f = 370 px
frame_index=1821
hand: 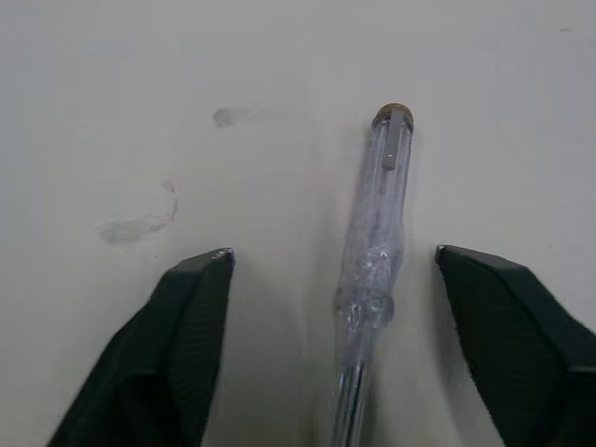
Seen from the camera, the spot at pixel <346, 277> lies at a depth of 0.097m.
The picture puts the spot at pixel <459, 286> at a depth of 0.083m.
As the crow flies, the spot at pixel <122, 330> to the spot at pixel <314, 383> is 0.046m.
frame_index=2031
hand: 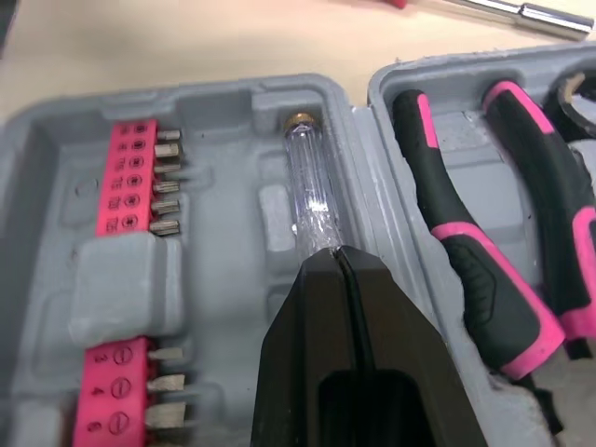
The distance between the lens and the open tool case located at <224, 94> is 0.132m.
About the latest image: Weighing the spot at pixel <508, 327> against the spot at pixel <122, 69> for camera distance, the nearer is the spot at pixel <508, 327>.
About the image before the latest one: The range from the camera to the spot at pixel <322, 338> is 0.092m.
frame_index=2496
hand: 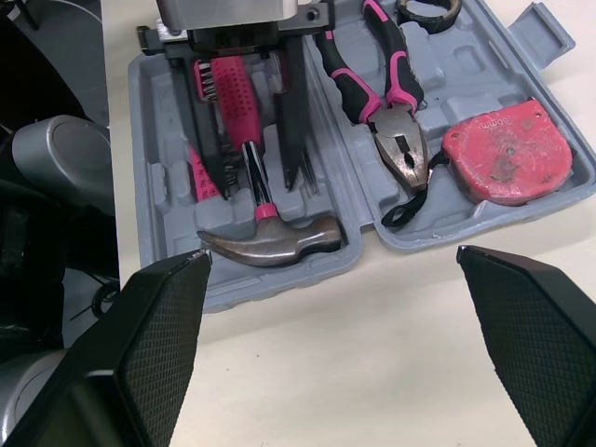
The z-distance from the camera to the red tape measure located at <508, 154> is 0.194m.
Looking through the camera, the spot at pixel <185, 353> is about 0.081m away.
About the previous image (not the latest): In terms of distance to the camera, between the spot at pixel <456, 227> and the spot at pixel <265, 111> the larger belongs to the spot at pixel <265, 111>.
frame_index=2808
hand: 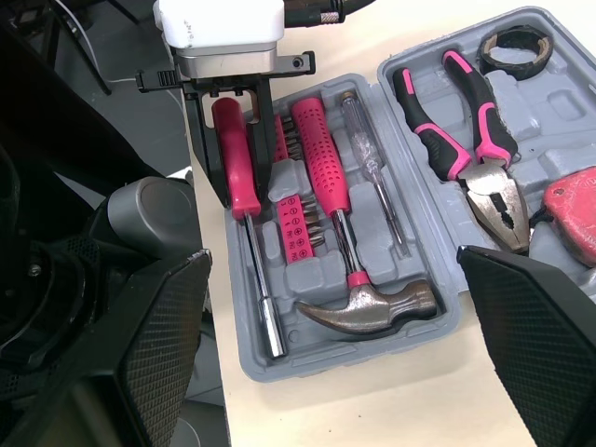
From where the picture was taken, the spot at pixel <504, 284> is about 0.077m away.
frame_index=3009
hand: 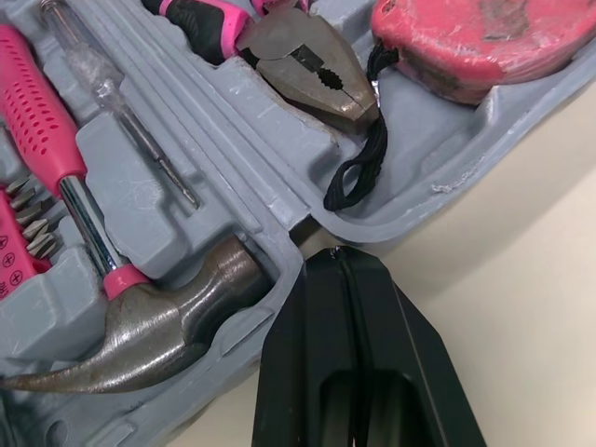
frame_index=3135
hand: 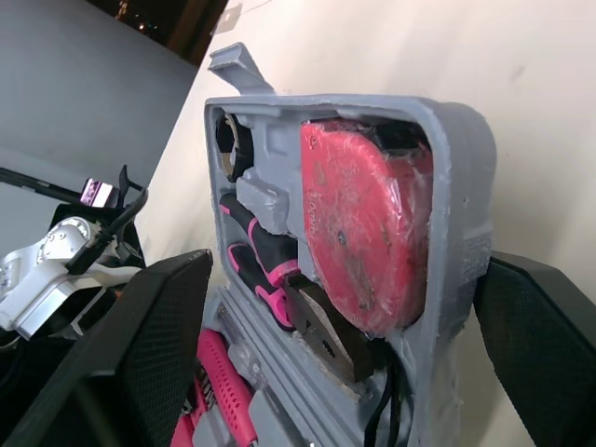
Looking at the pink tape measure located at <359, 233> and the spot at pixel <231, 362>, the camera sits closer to the pink tape measure located at <359, 233>.
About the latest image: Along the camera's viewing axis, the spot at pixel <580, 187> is 0.114m out.
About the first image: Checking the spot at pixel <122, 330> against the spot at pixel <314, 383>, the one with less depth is the spot at pixel <122, 330>.
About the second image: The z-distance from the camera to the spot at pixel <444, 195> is 0.113m.
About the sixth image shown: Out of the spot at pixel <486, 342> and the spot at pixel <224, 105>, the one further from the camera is the spot at pixel <224, 105>.
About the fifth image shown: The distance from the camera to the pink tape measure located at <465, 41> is 0.099m.
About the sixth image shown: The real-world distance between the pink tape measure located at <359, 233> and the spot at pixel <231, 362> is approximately 0.171m.
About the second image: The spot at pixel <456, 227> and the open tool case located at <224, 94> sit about 0.091m from each other.
